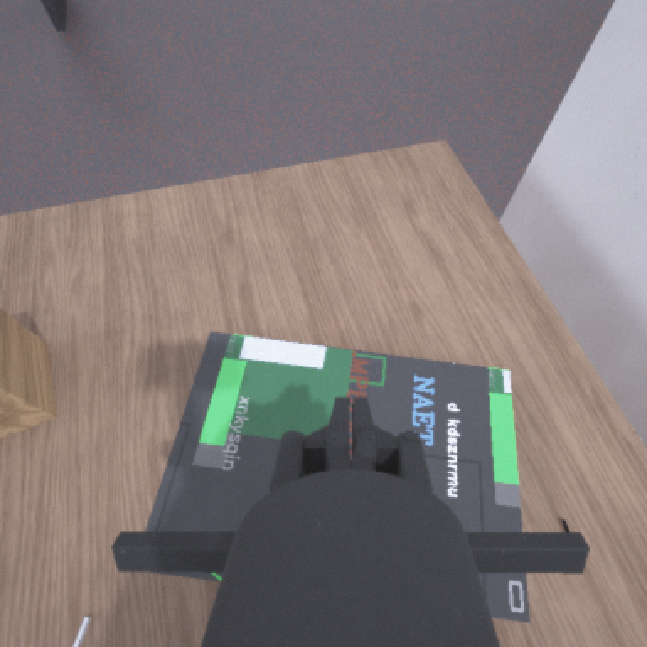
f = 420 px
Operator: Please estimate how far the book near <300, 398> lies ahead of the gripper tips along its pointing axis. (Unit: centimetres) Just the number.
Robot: 9.3
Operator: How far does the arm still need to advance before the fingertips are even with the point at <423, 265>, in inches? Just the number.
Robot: 8.4
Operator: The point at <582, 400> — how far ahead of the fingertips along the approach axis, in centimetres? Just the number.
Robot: 12.3
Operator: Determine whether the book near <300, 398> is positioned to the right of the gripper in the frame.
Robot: no
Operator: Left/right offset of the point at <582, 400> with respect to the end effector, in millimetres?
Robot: 175 to the right
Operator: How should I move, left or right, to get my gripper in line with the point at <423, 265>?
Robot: right
